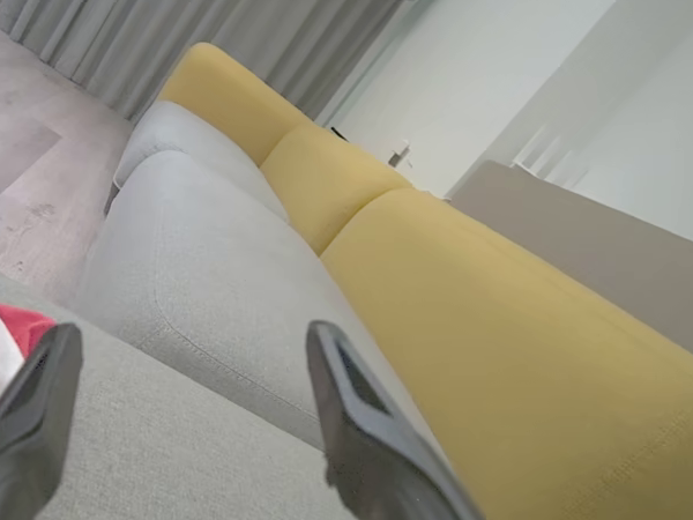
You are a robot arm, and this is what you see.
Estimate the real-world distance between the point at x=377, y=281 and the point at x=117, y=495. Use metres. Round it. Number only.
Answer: 1.22
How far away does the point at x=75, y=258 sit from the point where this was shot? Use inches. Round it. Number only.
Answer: 52
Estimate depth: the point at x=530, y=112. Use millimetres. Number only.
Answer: 2062
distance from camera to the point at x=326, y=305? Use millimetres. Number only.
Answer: 1065
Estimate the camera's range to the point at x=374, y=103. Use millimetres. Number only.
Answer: 3091
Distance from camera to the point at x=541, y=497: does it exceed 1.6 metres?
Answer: Nope
